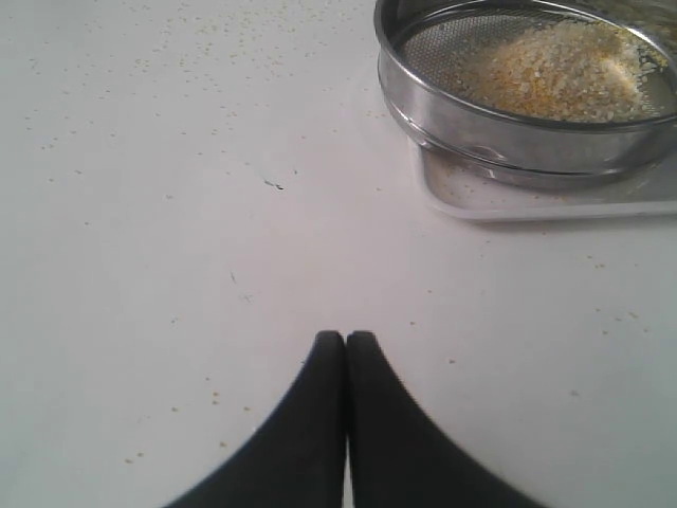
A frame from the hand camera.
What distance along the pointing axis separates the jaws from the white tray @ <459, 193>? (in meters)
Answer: 0.194 meters
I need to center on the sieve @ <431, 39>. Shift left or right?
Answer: right
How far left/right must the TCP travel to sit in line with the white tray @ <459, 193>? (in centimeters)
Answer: 7.1 centimeters right
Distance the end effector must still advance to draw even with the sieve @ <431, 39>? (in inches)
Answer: 12.1 inches
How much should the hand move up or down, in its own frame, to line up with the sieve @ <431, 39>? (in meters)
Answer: 0.068 meters up
